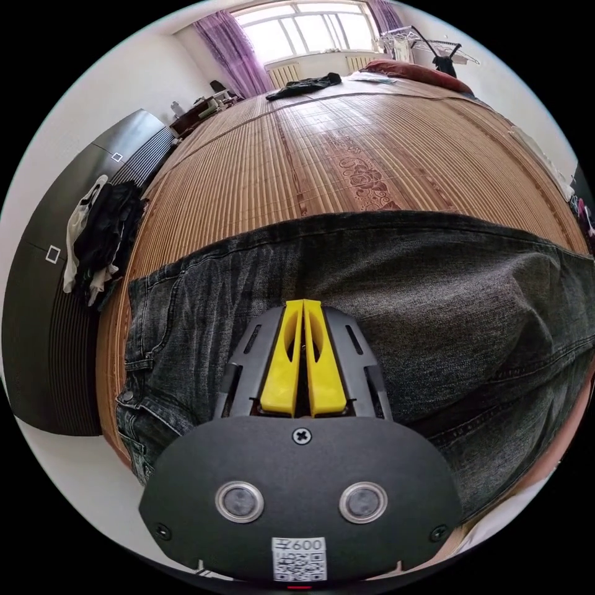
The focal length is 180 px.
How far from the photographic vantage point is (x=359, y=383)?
6.9cm

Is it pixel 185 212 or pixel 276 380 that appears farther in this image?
pixel 185 212

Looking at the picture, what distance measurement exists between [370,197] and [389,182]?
0.149ft

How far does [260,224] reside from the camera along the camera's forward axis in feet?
0.752

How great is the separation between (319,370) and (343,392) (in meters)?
0.015

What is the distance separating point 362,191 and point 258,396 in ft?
0.815

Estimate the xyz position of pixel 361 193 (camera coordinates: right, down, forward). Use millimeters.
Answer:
(81, -144, 196)

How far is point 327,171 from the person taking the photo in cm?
22.7

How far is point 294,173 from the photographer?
246mm

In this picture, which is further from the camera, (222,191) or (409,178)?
(222,191)

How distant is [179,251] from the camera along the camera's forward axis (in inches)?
11.07

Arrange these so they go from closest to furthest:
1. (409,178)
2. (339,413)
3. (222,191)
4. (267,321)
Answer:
(339,413) → (267,321) → (409,178) → (222,191)

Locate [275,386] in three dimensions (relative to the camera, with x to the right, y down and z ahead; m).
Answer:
(-0.010, 0.036, 0.069)

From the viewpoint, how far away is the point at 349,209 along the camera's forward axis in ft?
0.638

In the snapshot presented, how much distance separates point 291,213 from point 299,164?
0.127 metres

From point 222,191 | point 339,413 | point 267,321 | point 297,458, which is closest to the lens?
point 297,458

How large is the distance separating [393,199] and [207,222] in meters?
0.304

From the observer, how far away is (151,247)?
33.9 cm

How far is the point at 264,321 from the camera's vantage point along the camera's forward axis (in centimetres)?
10.4

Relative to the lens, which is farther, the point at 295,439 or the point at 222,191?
the point at 222,191

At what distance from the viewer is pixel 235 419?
50 mm

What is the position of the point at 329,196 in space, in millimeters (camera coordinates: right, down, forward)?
(41, -143, 209)

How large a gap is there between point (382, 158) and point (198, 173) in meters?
0.487
